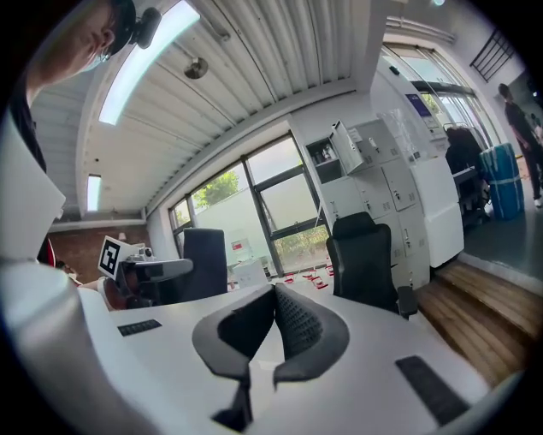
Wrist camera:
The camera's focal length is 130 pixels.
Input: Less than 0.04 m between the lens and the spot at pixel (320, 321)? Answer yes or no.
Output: no
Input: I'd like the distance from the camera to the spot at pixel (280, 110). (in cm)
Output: 162.4 cm
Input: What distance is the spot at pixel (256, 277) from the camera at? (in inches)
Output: 64.7 in
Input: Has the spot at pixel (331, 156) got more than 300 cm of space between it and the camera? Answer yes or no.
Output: no
